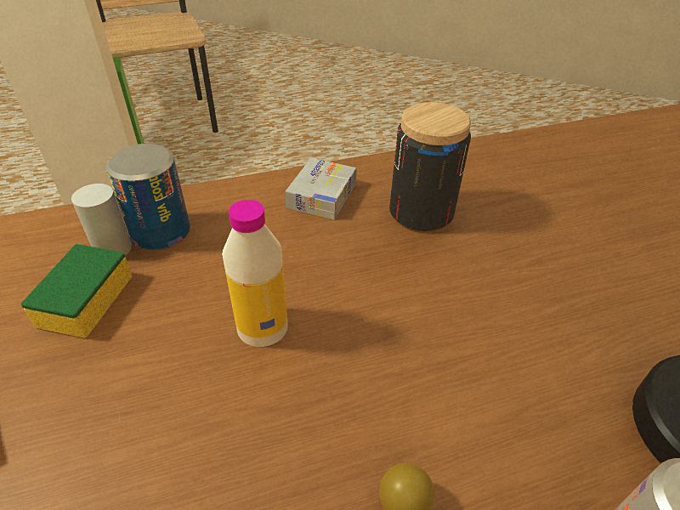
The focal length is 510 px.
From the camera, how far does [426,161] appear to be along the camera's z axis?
584 mm

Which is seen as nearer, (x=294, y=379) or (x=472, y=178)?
(x=294, y=379)

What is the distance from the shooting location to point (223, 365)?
50.4 centimetres

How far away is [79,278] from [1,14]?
4.143 feet

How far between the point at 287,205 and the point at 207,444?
13.29 inches

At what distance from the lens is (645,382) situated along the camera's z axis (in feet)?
1.514

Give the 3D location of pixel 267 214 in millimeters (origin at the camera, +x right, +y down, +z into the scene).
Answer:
(-97, -54, 680)

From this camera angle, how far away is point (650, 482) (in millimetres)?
299

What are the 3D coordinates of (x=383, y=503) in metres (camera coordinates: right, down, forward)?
(0.033, 0.190, 0.387)

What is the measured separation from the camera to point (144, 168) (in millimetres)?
560

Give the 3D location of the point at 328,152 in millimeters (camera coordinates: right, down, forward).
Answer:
(-55, -494, 2448)

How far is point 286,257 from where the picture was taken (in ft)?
2.035

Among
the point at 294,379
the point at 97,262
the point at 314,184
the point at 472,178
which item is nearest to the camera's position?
the point at 294,379

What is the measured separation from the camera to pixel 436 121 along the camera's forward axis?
0.583 metres

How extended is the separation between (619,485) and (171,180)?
1.743 feet

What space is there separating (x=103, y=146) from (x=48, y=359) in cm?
138.8

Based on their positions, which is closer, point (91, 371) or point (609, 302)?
point (91, 371)

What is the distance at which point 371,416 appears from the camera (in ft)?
1.533

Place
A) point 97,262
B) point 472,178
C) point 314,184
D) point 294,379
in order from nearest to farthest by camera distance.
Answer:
point 294,379 < point 97,262 < point 314,184 < point 472,178

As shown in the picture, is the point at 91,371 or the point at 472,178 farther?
the point at 472,178

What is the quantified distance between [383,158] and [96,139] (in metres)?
1.281

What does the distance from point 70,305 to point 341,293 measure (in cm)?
28.0

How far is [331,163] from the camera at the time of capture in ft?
2.364
